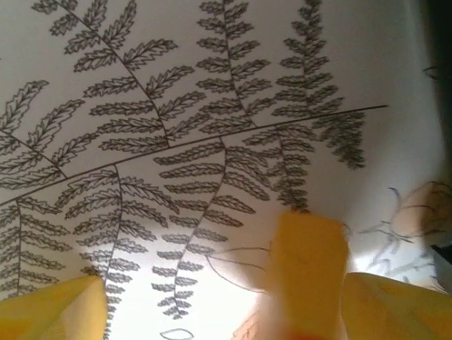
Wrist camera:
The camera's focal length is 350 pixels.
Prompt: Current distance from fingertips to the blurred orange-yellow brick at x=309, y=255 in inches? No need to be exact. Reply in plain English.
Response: Something like 1 in.

